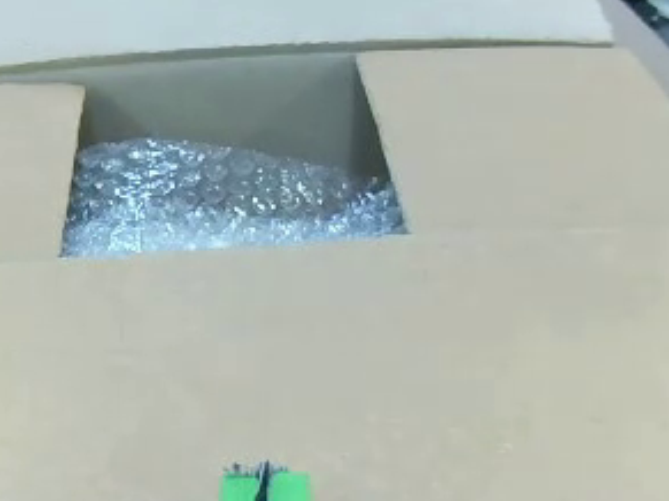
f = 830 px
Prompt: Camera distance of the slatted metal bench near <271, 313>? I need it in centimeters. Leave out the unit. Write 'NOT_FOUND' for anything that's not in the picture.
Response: NOT_FOUND

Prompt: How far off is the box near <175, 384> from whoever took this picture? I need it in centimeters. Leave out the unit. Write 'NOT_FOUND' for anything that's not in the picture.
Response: 18.9

